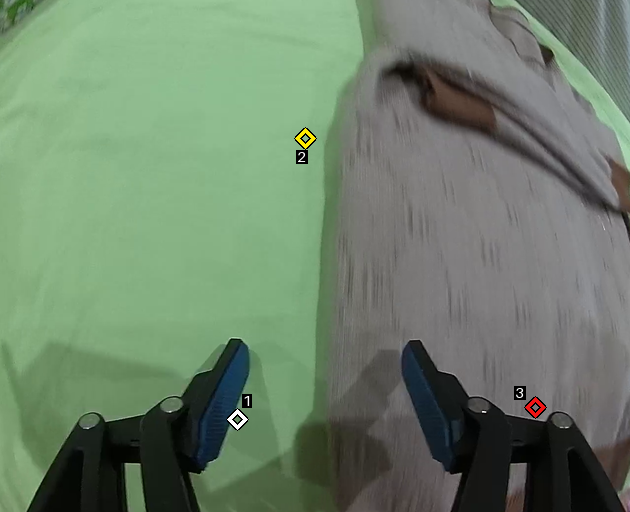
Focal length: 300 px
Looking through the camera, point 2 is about 16.0 centimeters away.
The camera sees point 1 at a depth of 11.7 centimeters.
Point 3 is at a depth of 15.7 centimeters.
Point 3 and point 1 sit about 20.2 centimeters from each other.
